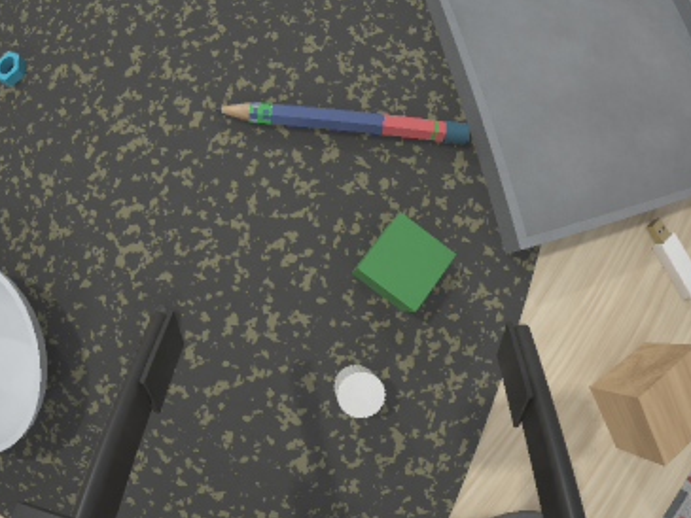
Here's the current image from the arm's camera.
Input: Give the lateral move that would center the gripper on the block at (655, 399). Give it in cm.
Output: Right: 13.6 cm
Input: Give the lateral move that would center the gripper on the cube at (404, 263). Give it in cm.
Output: Right: 2.1 cm
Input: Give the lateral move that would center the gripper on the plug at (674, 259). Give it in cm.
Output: Right: 17.5 cm
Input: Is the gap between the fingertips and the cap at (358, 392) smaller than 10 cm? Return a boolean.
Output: True
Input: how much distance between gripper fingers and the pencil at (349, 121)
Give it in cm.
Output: 12.2 cm
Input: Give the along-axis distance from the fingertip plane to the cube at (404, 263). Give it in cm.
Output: 6.4 cm
